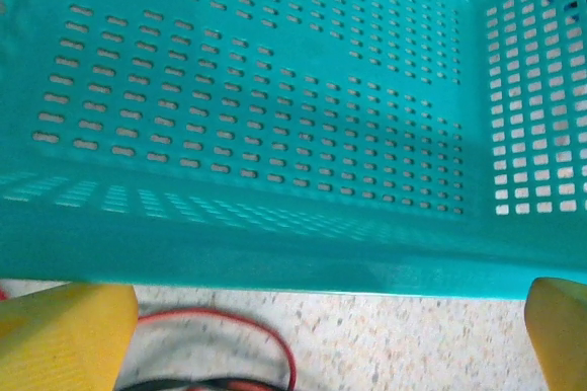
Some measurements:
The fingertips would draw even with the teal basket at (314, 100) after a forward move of 15 centimeters.
